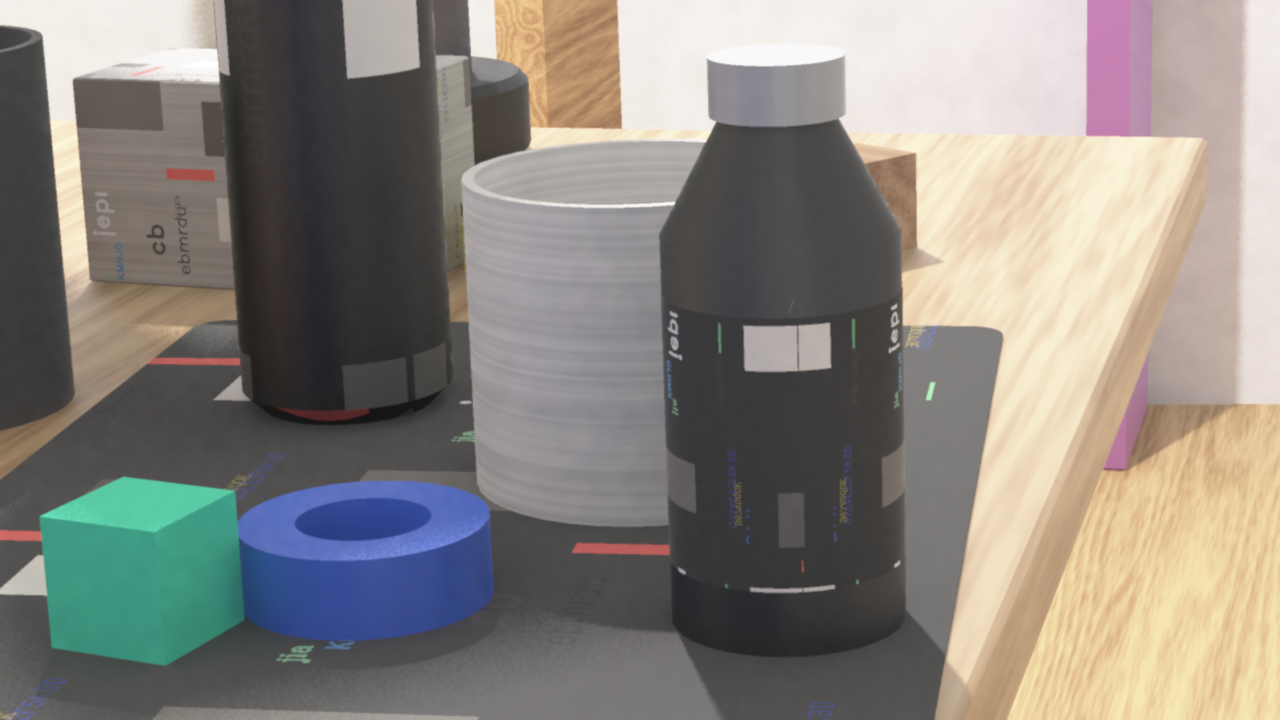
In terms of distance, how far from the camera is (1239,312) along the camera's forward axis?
353.4 cm

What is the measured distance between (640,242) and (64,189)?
52.7 centimetres

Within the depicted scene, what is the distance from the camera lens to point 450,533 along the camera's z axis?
64.9 cm

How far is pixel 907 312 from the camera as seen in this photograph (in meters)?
0.915

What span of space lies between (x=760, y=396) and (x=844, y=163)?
5.3 centimetres

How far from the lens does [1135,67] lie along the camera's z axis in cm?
325.2

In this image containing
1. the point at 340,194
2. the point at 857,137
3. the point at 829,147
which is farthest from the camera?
the point at 857,137

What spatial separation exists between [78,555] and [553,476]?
0.133 meters

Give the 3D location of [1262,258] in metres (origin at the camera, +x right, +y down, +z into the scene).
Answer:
(0.772, -0.126, 3.513)

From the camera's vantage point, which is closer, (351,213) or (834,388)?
(834,388)

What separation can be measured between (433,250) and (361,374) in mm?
41

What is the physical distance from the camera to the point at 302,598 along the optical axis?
2.094 feet

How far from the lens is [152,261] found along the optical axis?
3.234 ft

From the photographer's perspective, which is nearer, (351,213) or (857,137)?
(351,213)

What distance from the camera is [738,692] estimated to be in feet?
1.969

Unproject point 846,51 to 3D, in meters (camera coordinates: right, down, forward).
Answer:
(0.255, -0.381, 3.498)

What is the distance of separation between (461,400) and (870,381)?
24.1 cm

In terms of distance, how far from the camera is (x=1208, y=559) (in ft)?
9.858

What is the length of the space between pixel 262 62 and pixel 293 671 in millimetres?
219

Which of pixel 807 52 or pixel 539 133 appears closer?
pixel 807 52

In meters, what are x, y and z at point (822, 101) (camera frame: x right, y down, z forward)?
(0.039, -0.055, 0.602)

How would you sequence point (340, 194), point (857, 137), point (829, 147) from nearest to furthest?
point (829, 147) → point (340, 194) → point (857, 137)

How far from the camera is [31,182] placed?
2.676ft
